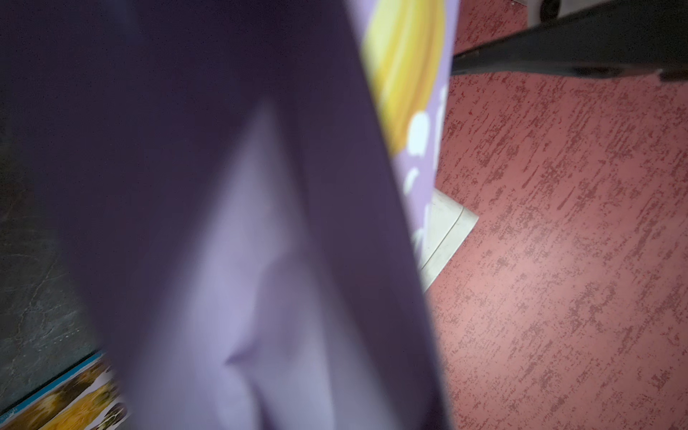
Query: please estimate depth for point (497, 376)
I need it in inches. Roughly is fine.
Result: Point (497, 376) lies at roughly 22in from the camera.
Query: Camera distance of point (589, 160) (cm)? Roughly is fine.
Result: Point (589, 160) sits 56cm from the camera.
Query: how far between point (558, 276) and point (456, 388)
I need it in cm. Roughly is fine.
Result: A straight line from point (558, 276) to point (456, 388) would be 35cm long.
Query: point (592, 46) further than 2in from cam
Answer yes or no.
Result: yes
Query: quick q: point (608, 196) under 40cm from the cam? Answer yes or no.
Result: no
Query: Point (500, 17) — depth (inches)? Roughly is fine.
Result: In camera coordinates, point (500, 17) has a depth of 25in.
